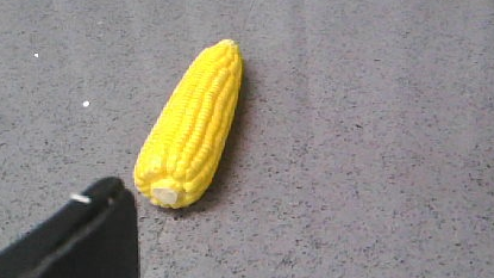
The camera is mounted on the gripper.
[request] How wide is the corn from the gripper's point of view in cm? Number only.
[reply] 4.8
